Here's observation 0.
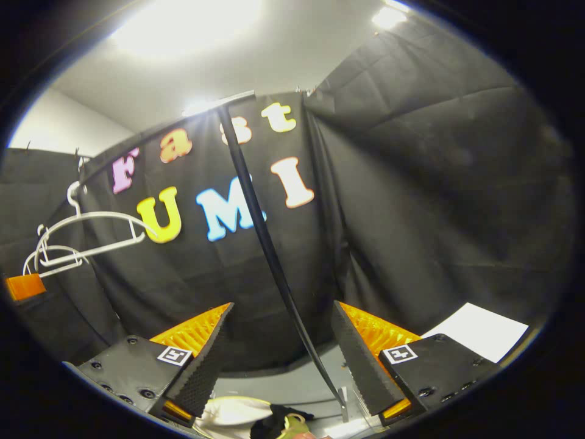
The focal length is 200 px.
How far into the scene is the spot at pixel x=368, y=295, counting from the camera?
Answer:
~88.4 centimetres
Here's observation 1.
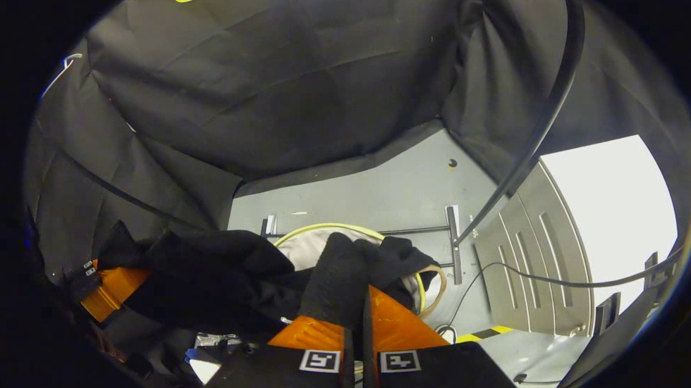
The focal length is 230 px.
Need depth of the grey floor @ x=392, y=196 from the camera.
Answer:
~83.3 centimetres
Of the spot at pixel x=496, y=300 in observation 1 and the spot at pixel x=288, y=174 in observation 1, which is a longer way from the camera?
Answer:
the spot at pixel x=288, y=174 in observation 1
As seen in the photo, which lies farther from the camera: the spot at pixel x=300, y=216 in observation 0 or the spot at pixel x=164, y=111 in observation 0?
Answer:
the spot at pixel x=164, y=111 in observation 0
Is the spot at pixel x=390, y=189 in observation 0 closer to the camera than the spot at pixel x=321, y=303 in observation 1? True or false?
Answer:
false
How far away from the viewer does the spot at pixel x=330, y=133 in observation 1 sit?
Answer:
~87.0 centimetres
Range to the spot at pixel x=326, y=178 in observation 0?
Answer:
~103.5 centimetres
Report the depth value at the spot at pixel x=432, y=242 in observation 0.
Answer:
~58.9 centimetres
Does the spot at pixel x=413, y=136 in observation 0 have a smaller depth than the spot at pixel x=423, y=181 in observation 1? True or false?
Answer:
true
